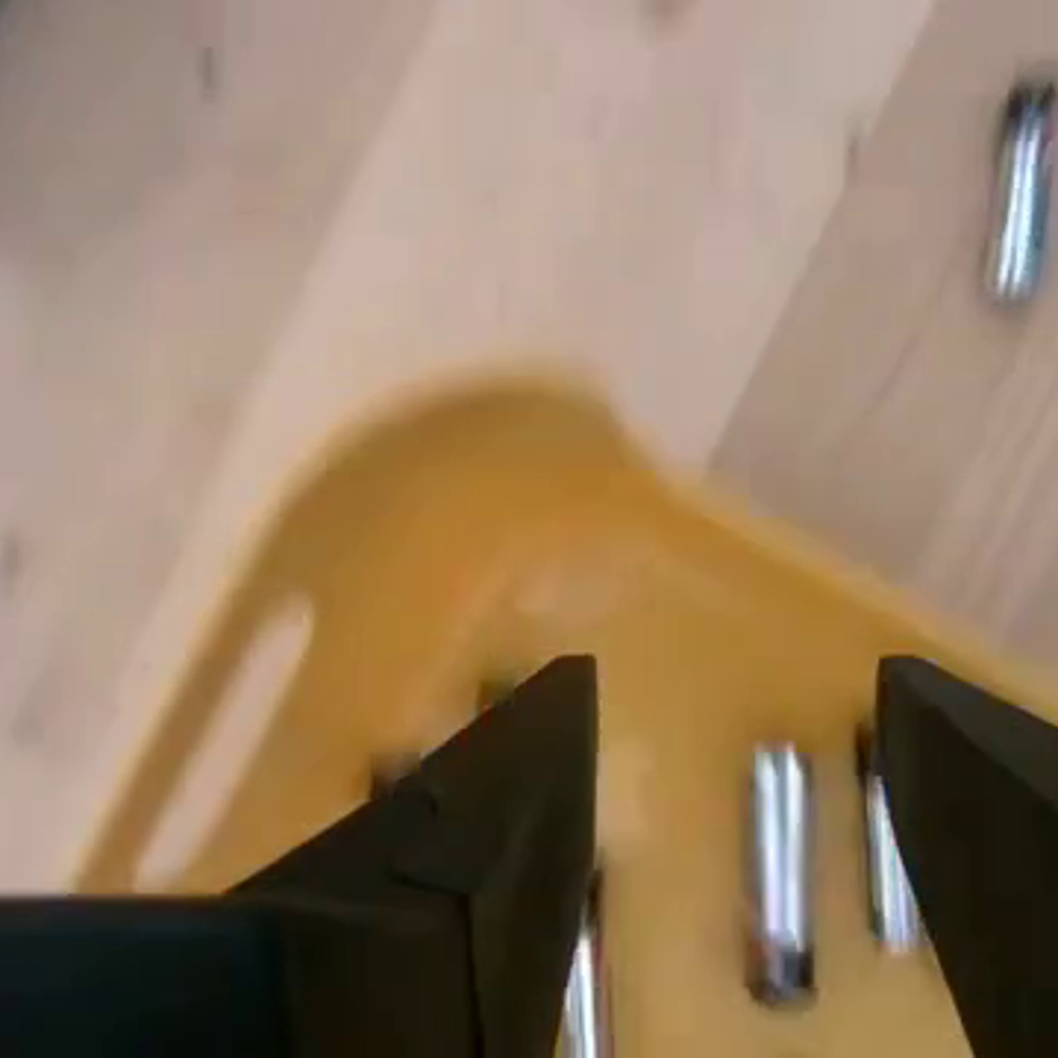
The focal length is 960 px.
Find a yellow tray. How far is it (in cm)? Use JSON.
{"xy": [483, 545], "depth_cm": 20.5}
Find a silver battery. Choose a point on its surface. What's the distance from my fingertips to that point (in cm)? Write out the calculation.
Where the fingertips would meet: at (751, 706), depth ≈ 11.0 cm
Silver battery: at (783, 777), depth ≈ 19.9 cm
Forward = object depth - fingertip depth = 19.9 - 11.0 = 8.9 cm
Right of the fingertips ≈ 1.5 cm
Down from the fingertips ≈ 3.1 cm
Distance = √(forward² + right² + down²) = √(8.9² + 1.5² + 3.1²) = 9.5 cm
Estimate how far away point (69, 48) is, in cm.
21.0
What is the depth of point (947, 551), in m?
0.204
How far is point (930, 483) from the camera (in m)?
0.204
